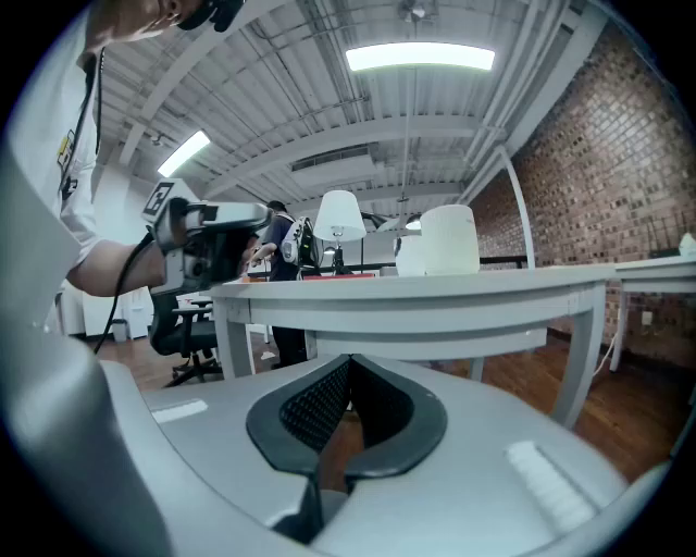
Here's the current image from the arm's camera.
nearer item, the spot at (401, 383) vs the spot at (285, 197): spot at (401, 383)
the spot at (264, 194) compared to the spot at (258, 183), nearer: spot at (258, 183)
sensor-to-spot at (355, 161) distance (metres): 2.43
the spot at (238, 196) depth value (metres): 3.42
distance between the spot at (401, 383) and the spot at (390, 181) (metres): 4.15
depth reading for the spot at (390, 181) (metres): 3.46
